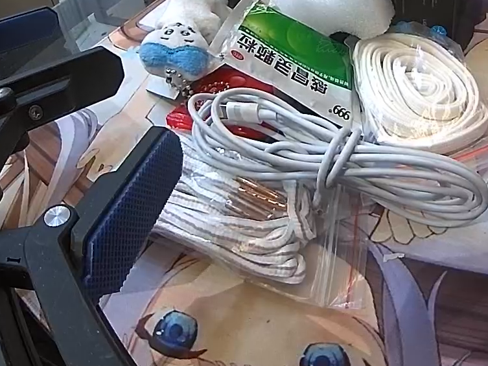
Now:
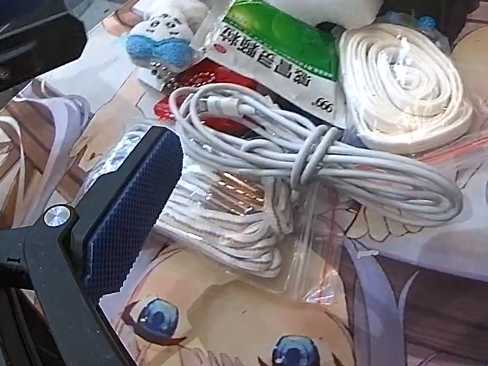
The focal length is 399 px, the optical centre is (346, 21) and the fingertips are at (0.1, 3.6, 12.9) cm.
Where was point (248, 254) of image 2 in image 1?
[271, 260]
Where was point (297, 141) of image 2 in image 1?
[320, 144]
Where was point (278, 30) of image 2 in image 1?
[293, 40]
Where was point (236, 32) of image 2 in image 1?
[253, 39]
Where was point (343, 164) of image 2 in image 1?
[373, 162]
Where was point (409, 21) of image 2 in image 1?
[422, 30]
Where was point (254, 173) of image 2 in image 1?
[276, 178]
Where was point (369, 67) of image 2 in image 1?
[385, 75]
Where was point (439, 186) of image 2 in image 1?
[469, 182]
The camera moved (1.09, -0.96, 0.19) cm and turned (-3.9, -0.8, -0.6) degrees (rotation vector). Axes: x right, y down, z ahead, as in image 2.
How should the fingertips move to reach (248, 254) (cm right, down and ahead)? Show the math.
In image 1: (271, 260)
Lens distortion: noticeable, but triangulation still works here
Corrected for the turn = (271, 260) rotated by (3.9, 0.8, 0.6) degrees = (277, 223)
Shift in y = 223 - 254 = -31 px
Pixels from centre = 223 - 21 = 202 px
Depth = (focal length * move down - pixels from centre * move ahead) / shift = (399 * (-0.96) - 202 * 0.19) / (-31) = (-383.04 - 38.38) / (-31) = -421.42 / (-31) = 13.6 cm
Right of the camera ≈ -3.9 cm
Down from the camera ≈ 9.3 cm
Offset = (right, down, depth) - fingertips = (-3.9, 9.3, 13.6) - (0.1, 3.6, 12.9) = (-4.0, 5.7, 0.7) cm
Would closing now pinch that exact spot? no
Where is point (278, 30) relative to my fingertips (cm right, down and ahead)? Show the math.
In image 1: (293, 40)
Lens distortion: small
Corrected for the turn = (293, 40) rotated by (3.9, 0.8, 0.6) degrees = (299, 12)
Shift in x = 299 - 278 = 21 px
Pixels from centre = 299 - 346 = -47 px
Depth = (focal length * move right - pixels from centre * move ahead) / shift = (399 * 1.09 - (-47) * 0.19) / 21 = (434.91 - (-8.93)) / 21 = 443.84 / 21 = 21.1 cm
Right of the camera = (x - centre x) * depth / focal length = (278 - 346) * 21.1 / 399 = -3.6 cm
Down from the camera = (y - centre y) * depth / focal length = (30 - 21) * 21.1 / 399 = 0.5 cm
Offset = (right, down, depth) - fingertips = (-3.6, 0.5, 21.1) - (0.1, 3.6, 12.9) = (-3.7, -3.1, 8.2) cm
Would closing now pinch that exact spot? no
